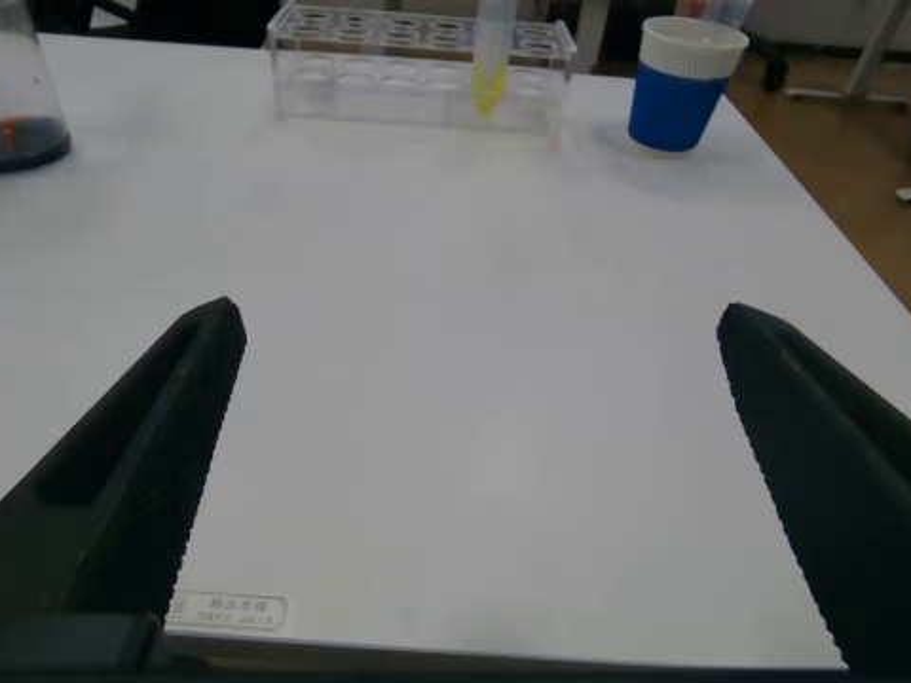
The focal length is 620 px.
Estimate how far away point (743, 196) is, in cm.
46.3
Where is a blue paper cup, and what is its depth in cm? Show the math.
Location: (691, 50)
Opposite edges: (636, 78), (722, 91)
Span in the image = sqrt((722 - 636)^2 + (91 - 78)^2) = 87 px
Real span: about 6.5 cm
Depth = focal length * real span / span in the image = 620 * 6.5 / 87 = 46.3 cm
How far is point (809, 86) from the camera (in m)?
2.822
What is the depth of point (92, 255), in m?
0.363
